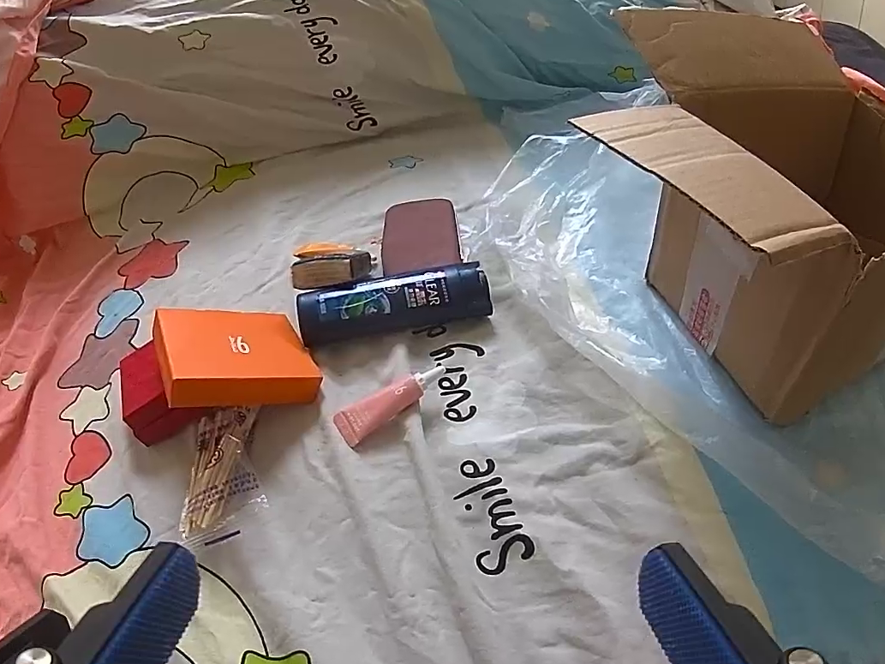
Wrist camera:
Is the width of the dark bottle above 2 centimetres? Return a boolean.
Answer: true
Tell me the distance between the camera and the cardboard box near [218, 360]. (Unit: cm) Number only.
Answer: 30.3
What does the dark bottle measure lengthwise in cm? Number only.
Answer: 13.3
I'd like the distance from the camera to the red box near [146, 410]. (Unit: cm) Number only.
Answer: 32.5
